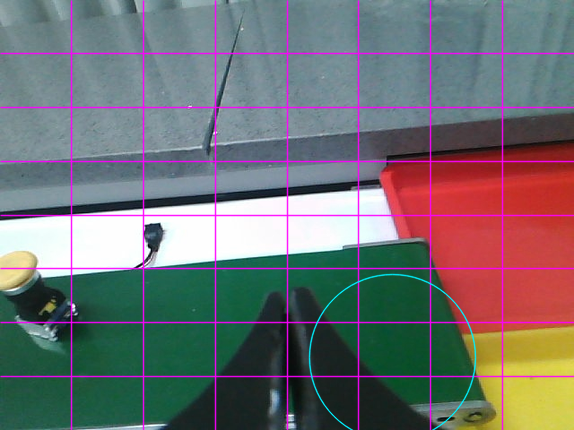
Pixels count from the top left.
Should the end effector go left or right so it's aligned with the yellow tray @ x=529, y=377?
The yellow tray @ x=529, y=377? right.
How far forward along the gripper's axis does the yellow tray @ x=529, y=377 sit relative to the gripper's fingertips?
Roughly 20.0 centimetres.
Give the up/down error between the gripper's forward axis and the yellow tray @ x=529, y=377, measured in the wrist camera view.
A correction of 19.4 centimetres down.
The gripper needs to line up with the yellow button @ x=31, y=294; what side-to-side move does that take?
Roughly 19.7 centimetres to the left.
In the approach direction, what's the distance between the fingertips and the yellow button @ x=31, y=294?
The yellow button @ x=31, y=294 is 19.5 centimetres ahead.
